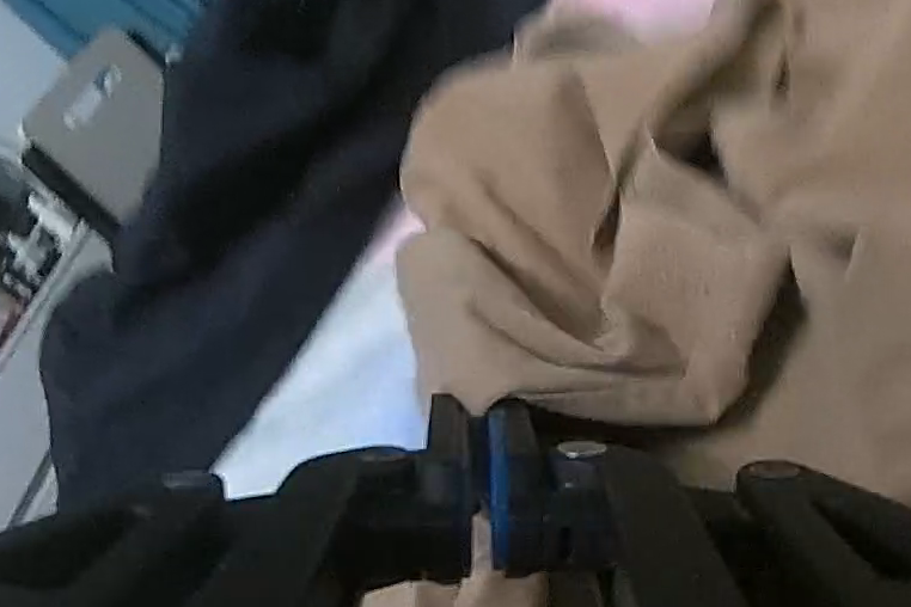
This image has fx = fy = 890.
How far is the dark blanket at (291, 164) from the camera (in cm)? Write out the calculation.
Physical size ≈ 13.4 cm
Edge pixels: (168, 75), (376, 225)
Size in pixels = sqrt((376 - 168)^2 + (225 - 75)^2) = 256 px
Distance from the camera = focal length * physical size / size in pixels = 890 * 13.4 / 256 = 46.6 cm
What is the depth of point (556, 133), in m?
0.182
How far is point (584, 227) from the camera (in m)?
0.174
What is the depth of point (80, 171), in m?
1.173
